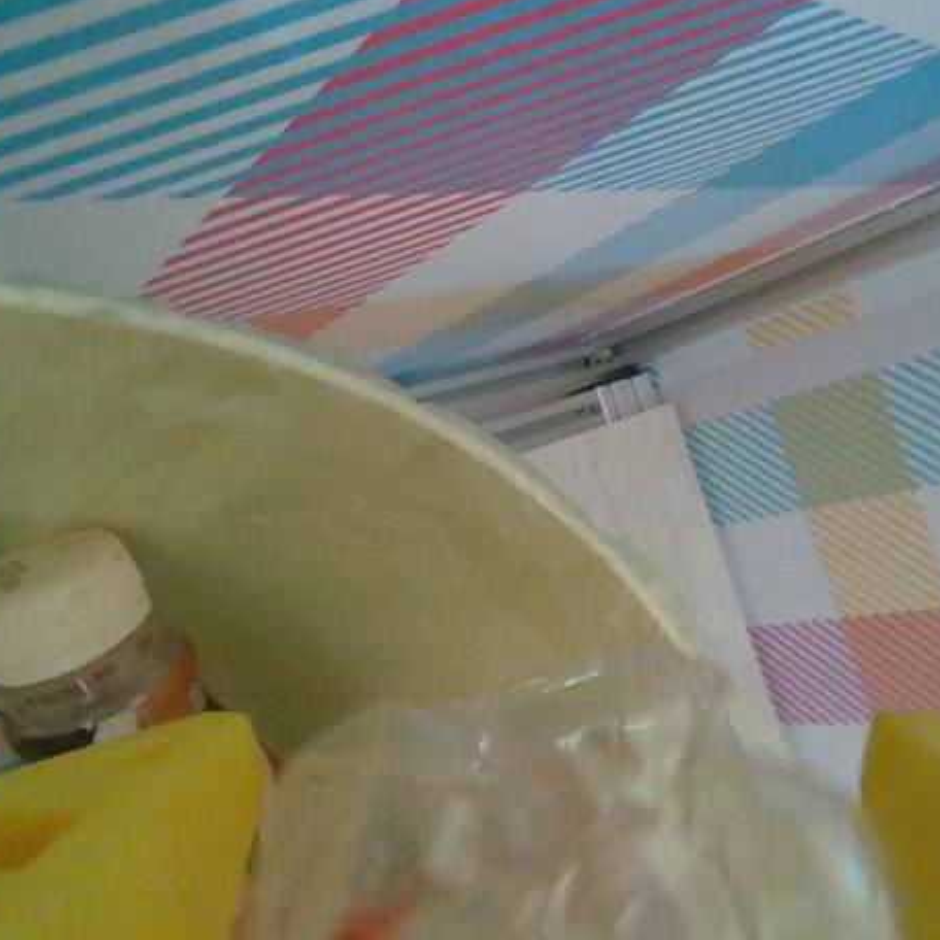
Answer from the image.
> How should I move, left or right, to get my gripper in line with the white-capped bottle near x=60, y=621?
Left
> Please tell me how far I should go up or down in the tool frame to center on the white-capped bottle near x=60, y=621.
Down 2.2 cm
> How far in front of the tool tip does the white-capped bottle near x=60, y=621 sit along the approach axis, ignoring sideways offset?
Around 5.1 cm
